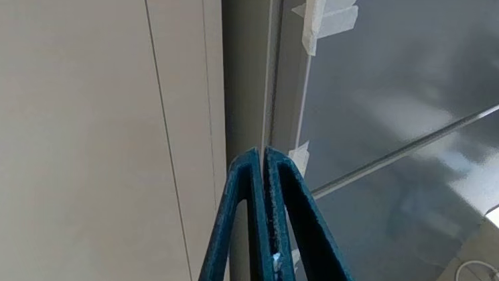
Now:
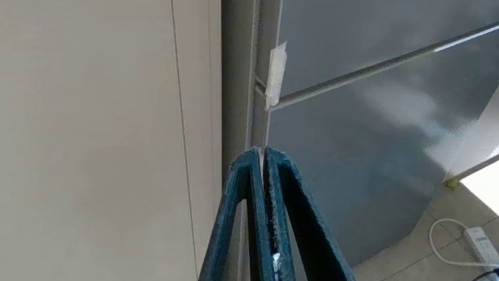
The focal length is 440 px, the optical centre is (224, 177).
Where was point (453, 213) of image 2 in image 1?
[480, 254]
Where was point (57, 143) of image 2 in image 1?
[25, 267]
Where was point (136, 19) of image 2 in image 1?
[116, 125]
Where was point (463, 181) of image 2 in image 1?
[489, 215]
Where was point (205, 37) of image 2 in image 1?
[206, 129]
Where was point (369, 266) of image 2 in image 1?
out of view
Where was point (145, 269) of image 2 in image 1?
out of view
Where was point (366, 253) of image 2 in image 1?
out of view
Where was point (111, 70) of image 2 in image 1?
[87, 184]
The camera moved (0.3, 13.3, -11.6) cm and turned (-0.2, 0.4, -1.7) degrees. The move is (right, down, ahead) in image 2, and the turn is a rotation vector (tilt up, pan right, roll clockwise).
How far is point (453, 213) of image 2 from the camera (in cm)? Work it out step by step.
Same point in image 1: (480, 254)
Lens distortion: small
Without the rotation = (480, 254) rotated by (0.2, -0.4, 1.7) degrees = (473, 260)
Parallax in y = 260 - 213 = 47 px
Pixels from centre = 260 - 177 = 83 px
Depth = (focal length * move down - pixels from centre * move ahead) / parallax = (440 * 13.3 - 83 * (-11.6)) / 47 = (5852 - (-962.8)) / 47 = 6814.8 / 47 = 145.0 cm
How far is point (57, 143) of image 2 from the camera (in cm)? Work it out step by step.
Same point in image 1: (25, 267)
Lens distortion: small
Without the rotation = (25, 267) rotated by (0.2, -0.4, 1.7) degrees = (19, 260)
Parallax in y = 260 - 143 = 117 px
Pixels from centre = 260 - 177 = 83 px
Depth = (focal length * move down - pixels from centre * move ahead) / parallax = (440 * 13.3 - 83 * (-11.6)) / 117 = (5852 - (-962.8)) / 117 = 6814.8 / 117 = 58.2 cm
